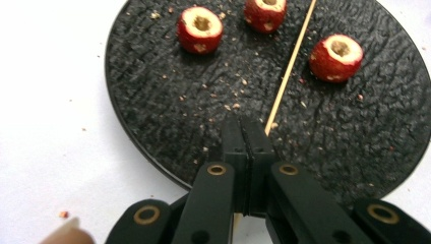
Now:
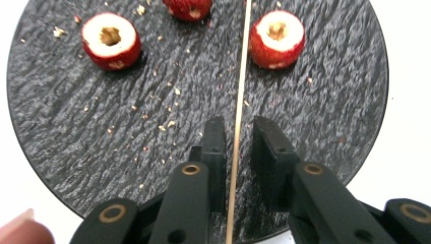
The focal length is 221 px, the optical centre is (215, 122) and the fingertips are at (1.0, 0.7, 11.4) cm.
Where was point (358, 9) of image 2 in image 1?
[405, 50]
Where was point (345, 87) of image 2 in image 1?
[393, 107]
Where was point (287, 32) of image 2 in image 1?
[348, 51]
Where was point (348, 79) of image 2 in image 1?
[395, 101]
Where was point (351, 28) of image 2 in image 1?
[398, 63]
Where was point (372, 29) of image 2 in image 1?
[418, 66]
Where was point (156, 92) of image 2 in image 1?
[225, 78]
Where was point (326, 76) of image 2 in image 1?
[375, 96]
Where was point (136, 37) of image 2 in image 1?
[221, 30]
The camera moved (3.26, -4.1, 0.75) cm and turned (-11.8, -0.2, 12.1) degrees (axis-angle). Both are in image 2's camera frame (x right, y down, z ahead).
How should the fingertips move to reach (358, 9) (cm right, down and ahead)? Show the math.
Match in image 1: (405, 50)
Lens distortion: small
Corrected for the turn = (405, 50) rotated by (11.8, 0.2, -12.1) degrees = (402, -50)
Shift in y = -50 - 9 = -59 px
Pixels from centre = -50 - 122 = -172 px
Depth = (focal length * move down - pixels from centre * move ahead) / shift = (221 * (-4.1) - (-172) * 0.75) / (-59) = (-906.1 - (-129)) / (-59) = -777.1 / (-59) = 13.2 cm
Right of the camera = (x - centre x) * depth / focal length = (358 - 215) * 13.2 / 221 = 8.5 cm
Down from the camera = (y - centre y) * depth / focal length = (9 - 122) * 13.2 / 221 = -6.7 cm
Offset = (right, down, depth) - fingertips = (8.5, -6.7, 13.2) - (1.0, 0.7, 11.4) = (7.5, -7.4, 1.8) cm
Would the fingertips close on that exact spot? no
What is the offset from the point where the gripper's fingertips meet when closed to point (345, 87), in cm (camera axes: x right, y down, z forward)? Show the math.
Match in image 1: (393, 107)
Lens distortion: small
Corrected for the turn = (393, 107) rotated by (11.8, 0.2, -12.1) degrees = (392, 20)
Shift in y = 20 - 87 = -67 px
Pixels from centre = 20 - 122 = -102 px
Depth = (focal length * move down - pixels from centre * move ahead) / shift = (221 * (-4.1) - (-102) * 0.75) / (-67) = (-906.1 - (-76.5)) / (-67) = -829.6 / (-67) = 12.4 cm
Right of the camera = (x - centre x) * depth / focal length = (345 - 215) * 12.4 / 221 = 7.3 cm
Down from the camera = (y - centre y) * depth / focal length = (87 - 122) * 12.4 / 221 = -2.0 cm
Offset = (right, down, depth) - fingertips = (7.3, -2.0, 12.4) - (1.0, 0.7, 11.4) = (6.3, -2.7, 1.0) cm
Would the fingertips close on that exact spot? no
